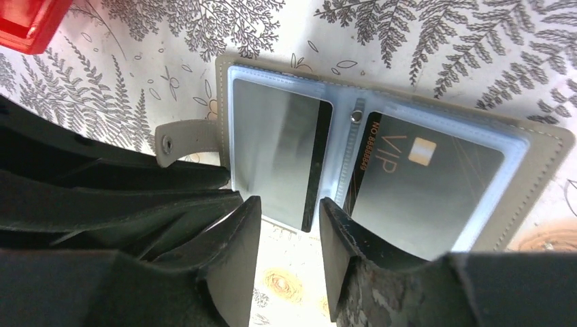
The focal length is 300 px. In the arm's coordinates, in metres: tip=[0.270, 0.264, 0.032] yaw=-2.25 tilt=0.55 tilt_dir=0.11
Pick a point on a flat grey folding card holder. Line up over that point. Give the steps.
Flat grey folding card holder: pixel (541, 180)
Spot straight below the gripper: (304, 184)
Offset right in the picture: about 0.103 m
Offset up in the picture: about 0.024 m
Picture right, in the arm's axes = (cos(yaw), sin(yaw)) = (cos(-2.25), sin(-2.25)) = (-0.628, -0.778)
Picture up, in the arm's axes = (-sin(yaw), cos(yaw)) = (0.778, -0.628)
Move = offset right * picture right + offset up * picture up = 0.103 * (-0.628, -0.778) + 0.024 * (0.778, -0.628) = (-0.046, -0.095) m
Target = tip + move = (0.270, 0.264) + (-0.046, -0.095) = (0.224, 0.169) m
Distance to move = sqrt((-0.046)^2 + (-0.095)^2) = 0.106 m
Lined up already (within 0.02 m)? 0.106 >= 0.02, so no
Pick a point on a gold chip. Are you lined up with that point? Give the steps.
Gold chip: pixel (422, 151)
Spot straight below the gripper: (304, 184)
Offset right in the picture: about 0.055 m
Offset up in the picture: about 0.033 m
Picture right, in the arm's axes = (cos(yaw), sin(yaw)) = (cos(-2.25), sin(-2.25)) = (-0.628, -0.778)
Picture up, in the arm's axes = (-sin(yaw), cos(yaw)) = (0.778, -0.628)
Move = offset right * picture right + offset up * picture up = 0.055 * (-0.628, -0.778) + 0.033 * (0.778, -0.628) = (-0.009, -0.064) m
Target = tip + move = (0.270, 0.264) + (-0.009, -0.064) = (0.261, 0.200) m
Distance to move = sqrt((-0.009)^2 + (-0.064)^2) = 0.065 m
Lined up (within 0.02 m)? 0.065 >= 0.02, so no
